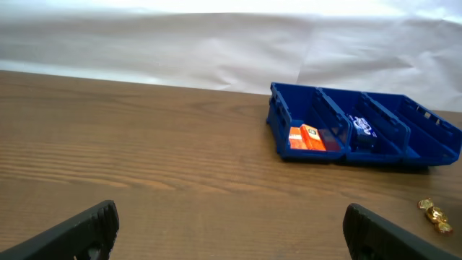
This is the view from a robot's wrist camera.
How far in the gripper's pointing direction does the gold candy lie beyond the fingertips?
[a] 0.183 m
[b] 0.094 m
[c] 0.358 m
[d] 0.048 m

[a]

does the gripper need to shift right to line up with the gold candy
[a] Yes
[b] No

[a]

